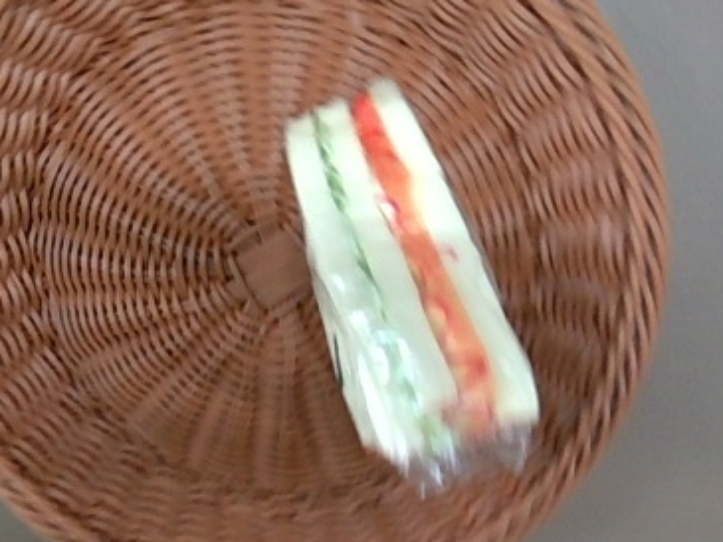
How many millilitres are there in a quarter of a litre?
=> There are 250 millilitres in a quarter of a litre.
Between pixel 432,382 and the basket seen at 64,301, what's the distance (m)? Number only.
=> 0.189
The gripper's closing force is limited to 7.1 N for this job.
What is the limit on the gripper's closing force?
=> 7.1 N
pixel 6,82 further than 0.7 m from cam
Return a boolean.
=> False
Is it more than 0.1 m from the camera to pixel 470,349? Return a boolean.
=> True
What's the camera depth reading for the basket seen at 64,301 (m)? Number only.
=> 0.333
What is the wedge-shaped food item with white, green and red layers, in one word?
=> Sandwich
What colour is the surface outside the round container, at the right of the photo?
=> Grey
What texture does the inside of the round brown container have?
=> It has a woven texture, with strands running around ribs that spread out from the middle.
